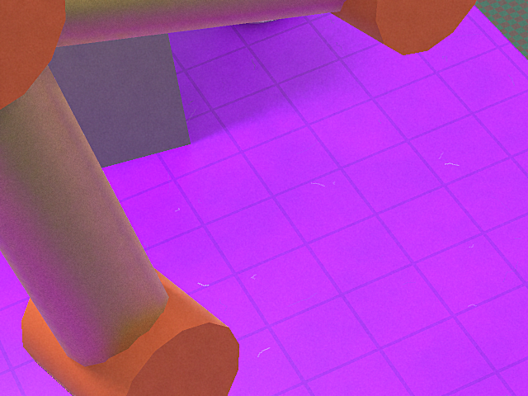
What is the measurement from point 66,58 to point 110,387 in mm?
366

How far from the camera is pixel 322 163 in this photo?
1203 millimetres

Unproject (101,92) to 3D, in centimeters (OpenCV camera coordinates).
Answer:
(-11.7, -7.6, 118.1)

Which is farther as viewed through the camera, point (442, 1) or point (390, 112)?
point (390, 112)

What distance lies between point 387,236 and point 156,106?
0.198m

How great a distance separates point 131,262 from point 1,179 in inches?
4.21

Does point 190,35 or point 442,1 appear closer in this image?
point 442,1

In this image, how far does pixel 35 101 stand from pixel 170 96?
483 millimetres

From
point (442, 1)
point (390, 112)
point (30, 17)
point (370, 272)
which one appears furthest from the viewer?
point (390, 112)

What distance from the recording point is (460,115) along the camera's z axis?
1.222 meters

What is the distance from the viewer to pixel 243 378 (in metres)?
1.069

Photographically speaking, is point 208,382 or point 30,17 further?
point 208,382

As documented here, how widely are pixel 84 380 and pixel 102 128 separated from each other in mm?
371

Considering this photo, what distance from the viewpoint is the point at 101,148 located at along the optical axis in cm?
121.5

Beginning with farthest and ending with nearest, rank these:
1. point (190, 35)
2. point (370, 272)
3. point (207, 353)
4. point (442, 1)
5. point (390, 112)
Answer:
point (190, 35) > point (390, 112) > point (370, 272) > point (207, 353) > point (442, 1)

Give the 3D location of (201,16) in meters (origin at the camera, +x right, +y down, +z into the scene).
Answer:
(-0.028, -0.083, 0.745)

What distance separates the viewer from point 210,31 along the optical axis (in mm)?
1328

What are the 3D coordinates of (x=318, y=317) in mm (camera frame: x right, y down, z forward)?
(36, 80, 1099)

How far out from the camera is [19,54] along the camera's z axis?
2.223ft

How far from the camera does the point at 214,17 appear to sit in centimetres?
75.2

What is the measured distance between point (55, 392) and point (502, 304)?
11.85 inches

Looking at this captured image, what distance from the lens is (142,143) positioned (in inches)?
48.12

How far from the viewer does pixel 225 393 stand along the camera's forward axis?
0.902 metres
